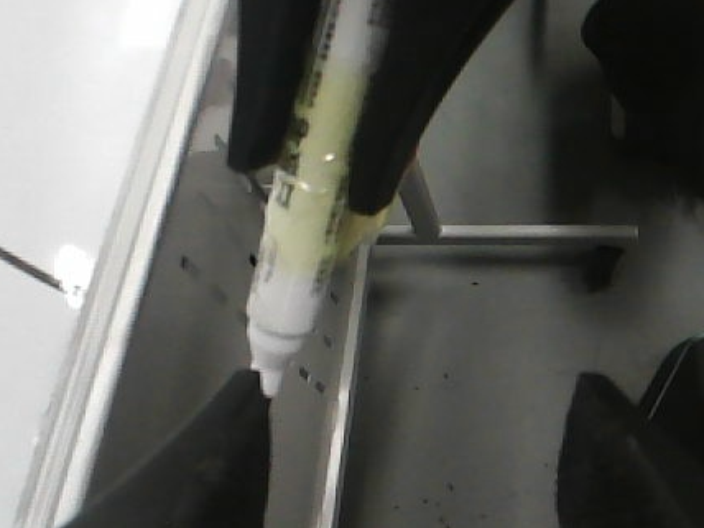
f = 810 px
Comparing point <652, 436> and point <703, 310>, the more distant object is point <703, 310>.
Point <581, 183> appears at a camera distance of 1201 mm.
Of point <410, 314> and point <153, 97>, the more remote from the camera is point <410, 314>.
Between point <17, 441> and point <497, 512>, the one lying at greater depth is point <497, 512>.
